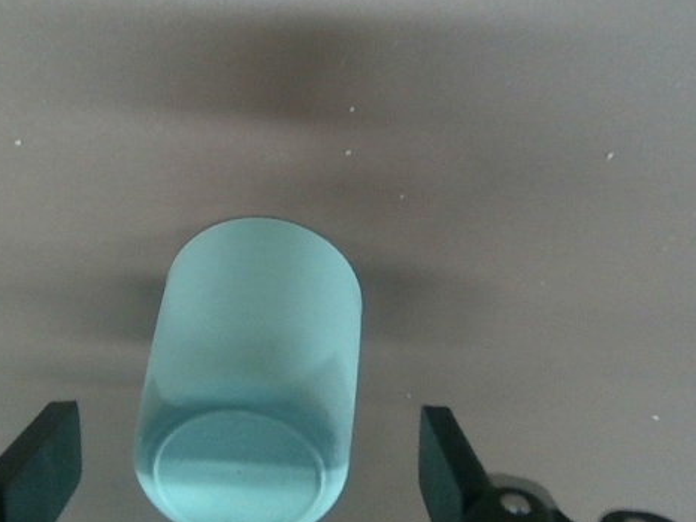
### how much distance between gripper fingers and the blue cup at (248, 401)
29 millimeters.

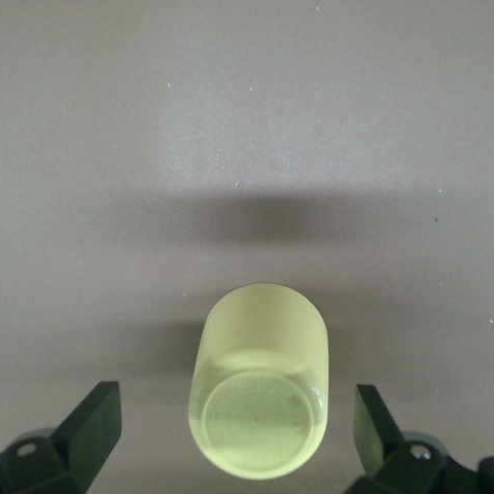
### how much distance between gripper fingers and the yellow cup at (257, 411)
11 millimeters.

